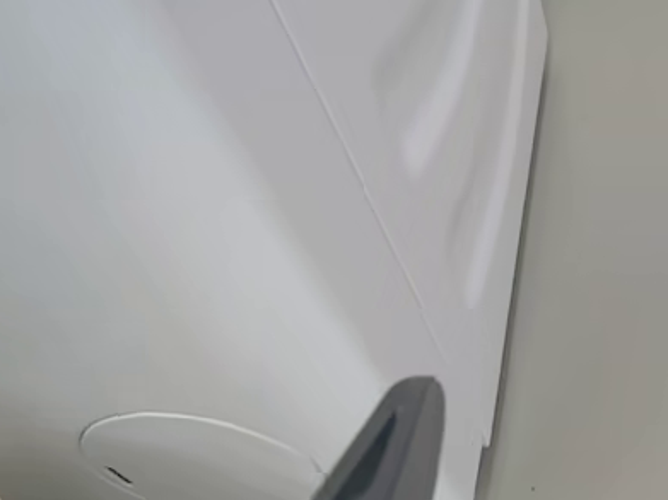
Comparing pixel 250,406 with pixel 106,69, the nearer to the camera is pixel 106,69.
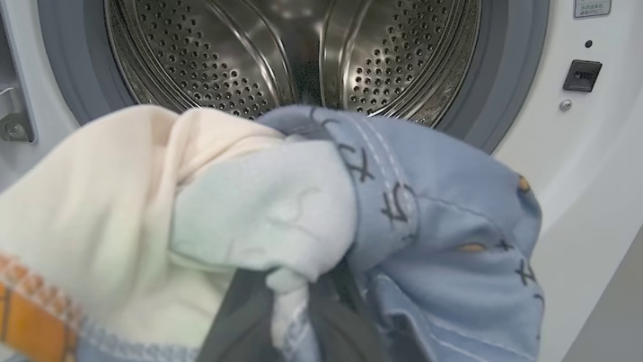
Comparing pixel 559,164 with pixel 68,111, the nearer to the camera is pixel 68,111.
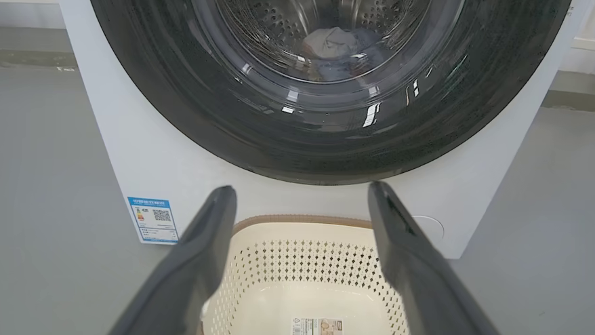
Comparing pixel 5,307 with pixel 589,209, the nearer to the camera is pixel 5,307.
